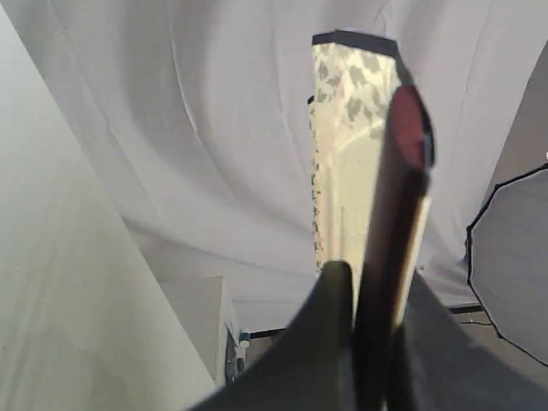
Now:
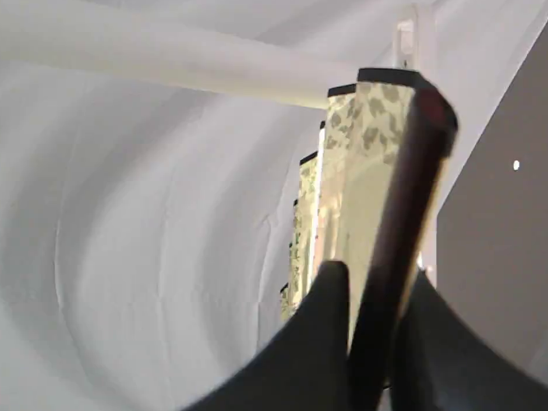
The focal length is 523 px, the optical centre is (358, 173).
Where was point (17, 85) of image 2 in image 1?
out of view
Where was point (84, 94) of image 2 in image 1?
out of view
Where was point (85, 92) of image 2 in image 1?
out of view
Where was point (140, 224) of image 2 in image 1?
[251, 34]
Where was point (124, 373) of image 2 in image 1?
[264, 185]
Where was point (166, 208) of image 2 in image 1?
[274, 13]
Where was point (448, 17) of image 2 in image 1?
out of view
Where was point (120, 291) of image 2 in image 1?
[245, 108]
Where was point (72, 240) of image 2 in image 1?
[190, 59]
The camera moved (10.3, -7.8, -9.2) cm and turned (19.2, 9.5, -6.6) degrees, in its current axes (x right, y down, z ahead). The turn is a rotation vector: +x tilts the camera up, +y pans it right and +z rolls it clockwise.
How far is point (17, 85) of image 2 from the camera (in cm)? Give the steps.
Same point in image 1: out of view, so can't triangulate
Depth by eye: about 112.5 cm
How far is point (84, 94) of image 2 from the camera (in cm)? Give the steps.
Same point in image 1: out of view, so can't triangulate
Depth by eye: about 117.2 cm
